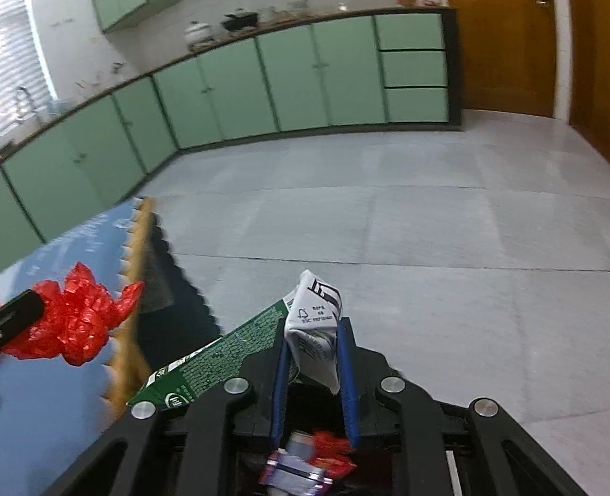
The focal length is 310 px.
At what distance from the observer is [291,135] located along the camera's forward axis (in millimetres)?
2005

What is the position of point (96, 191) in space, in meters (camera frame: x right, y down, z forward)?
(-1.313, -0.351, 1.587)

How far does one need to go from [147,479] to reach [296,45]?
6.423ft

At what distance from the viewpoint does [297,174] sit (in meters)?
1.548

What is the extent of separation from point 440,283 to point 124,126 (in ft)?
6.954

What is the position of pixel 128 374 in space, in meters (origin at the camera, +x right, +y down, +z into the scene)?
(-0.172, 0.123, 0.244)

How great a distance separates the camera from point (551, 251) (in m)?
0.804

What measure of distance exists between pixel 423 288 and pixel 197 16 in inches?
106.11

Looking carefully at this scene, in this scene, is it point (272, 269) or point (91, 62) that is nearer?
point (272, 269)

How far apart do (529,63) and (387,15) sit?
1.240 m

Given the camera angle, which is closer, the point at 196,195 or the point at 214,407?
the point at 214,407

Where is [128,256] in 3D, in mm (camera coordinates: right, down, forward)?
(-243, 12, 374)

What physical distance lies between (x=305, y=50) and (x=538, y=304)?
1.732 metres

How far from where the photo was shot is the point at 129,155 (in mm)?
1836

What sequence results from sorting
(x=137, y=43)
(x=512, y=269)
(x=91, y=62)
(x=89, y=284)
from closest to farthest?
(x=89, y=284)
(x=512, y=269)
(x=91, y=62)
(x=137, y=43)

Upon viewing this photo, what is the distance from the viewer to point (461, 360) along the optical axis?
25.46 inches

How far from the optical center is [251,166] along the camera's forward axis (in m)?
1.780

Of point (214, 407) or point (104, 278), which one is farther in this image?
point (104, 278)

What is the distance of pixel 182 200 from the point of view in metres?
1.646

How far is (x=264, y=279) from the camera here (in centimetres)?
102.1

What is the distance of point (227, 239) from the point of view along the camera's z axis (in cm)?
124.7

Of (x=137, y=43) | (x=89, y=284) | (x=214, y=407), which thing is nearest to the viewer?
(x=214, y=407)

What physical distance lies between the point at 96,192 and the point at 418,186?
1.835m
